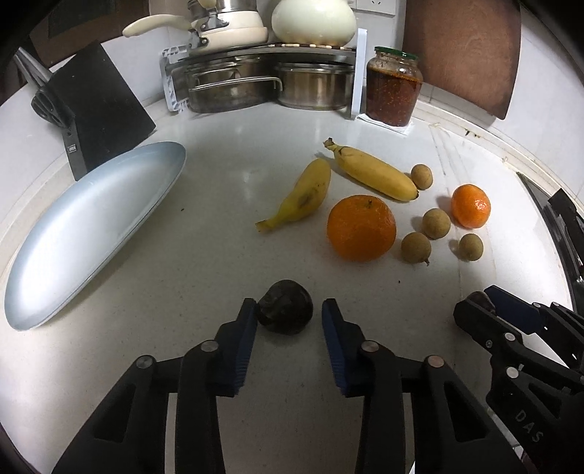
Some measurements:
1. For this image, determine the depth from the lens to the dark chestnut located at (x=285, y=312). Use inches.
Depth: 4.2 inches.
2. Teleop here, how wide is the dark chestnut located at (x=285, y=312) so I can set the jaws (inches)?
I'd estimate 1.0 inches.
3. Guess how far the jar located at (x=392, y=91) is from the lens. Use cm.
Maybe 27.3 centimeters.
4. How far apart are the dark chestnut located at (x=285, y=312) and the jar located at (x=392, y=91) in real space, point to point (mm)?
My estimate is 374 millimeters.
